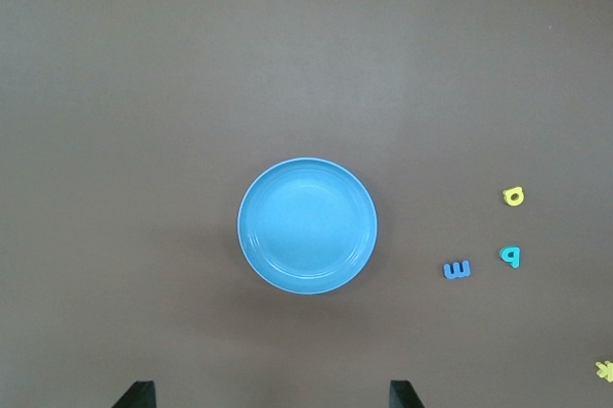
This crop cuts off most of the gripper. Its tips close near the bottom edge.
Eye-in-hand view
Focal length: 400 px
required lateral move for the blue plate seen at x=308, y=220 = Right
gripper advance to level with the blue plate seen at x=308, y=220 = 42.4 cm
